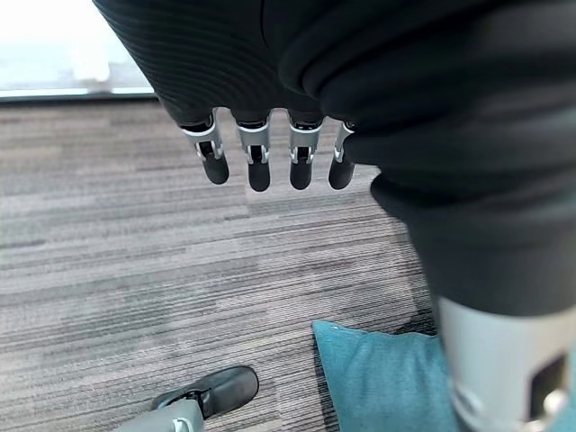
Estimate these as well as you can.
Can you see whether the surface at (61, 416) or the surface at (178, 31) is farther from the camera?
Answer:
the surface at (61, 416)
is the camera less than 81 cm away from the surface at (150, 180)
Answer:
yep
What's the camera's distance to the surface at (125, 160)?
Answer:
61.3 cm
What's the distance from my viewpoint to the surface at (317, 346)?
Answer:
55.2 cm
